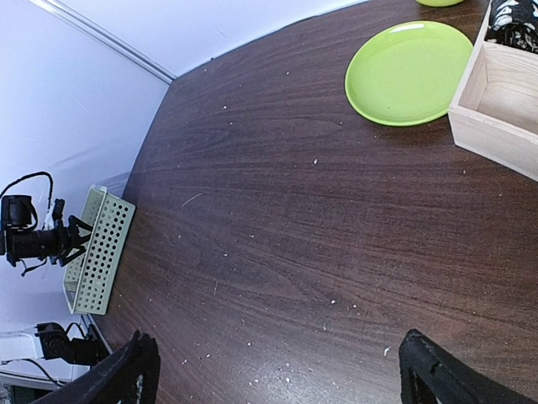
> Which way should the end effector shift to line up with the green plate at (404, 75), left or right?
Looks like right.
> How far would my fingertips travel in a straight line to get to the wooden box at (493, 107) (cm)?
Distance is 26.3cm.
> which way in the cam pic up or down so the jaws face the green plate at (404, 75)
Move up in the image.
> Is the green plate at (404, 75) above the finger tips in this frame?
Yes.
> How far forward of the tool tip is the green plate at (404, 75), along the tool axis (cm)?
Looks like 23.6cm.
